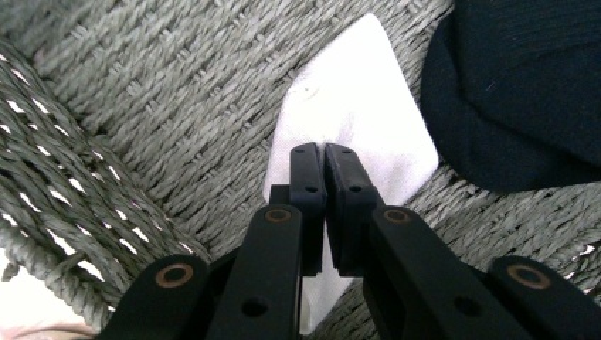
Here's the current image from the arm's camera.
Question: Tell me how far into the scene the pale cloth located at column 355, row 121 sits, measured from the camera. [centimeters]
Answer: 11.3 cm

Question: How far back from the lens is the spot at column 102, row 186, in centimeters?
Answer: 11.5 cm

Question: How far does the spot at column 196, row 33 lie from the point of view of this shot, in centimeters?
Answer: 12.4 cm

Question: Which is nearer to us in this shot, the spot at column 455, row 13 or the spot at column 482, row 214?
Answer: the spot at column 455, row 13

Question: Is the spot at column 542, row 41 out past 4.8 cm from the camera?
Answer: yes

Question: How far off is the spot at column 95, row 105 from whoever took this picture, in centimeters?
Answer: 13.1 cm

